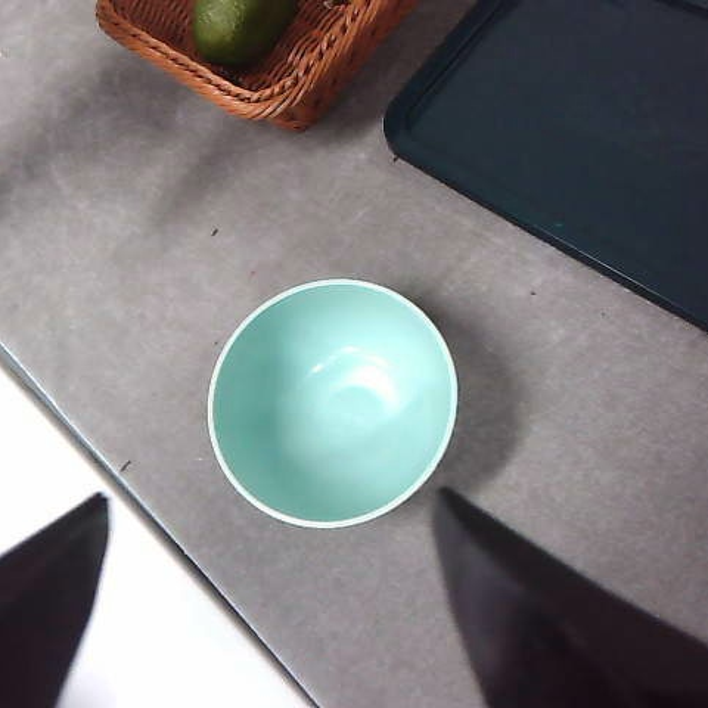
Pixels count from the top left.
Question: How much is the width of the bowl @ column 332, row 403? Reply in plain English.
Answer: roughly 4.7in

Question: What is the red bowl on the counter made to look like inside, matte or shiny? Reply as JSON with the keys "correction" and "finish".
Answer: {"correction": "The bowl is mint green, not red.", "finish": "shiny"}

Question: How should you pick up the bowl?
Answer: Lower one finger inside the bowl and keep the other outside, then grip the rim gently and lift it level.

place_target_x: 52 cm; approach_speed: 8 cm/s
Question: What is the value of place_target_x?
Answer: 52 cm

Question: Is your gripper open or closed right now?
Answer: My gripper is open, with its two fingers spread apart.

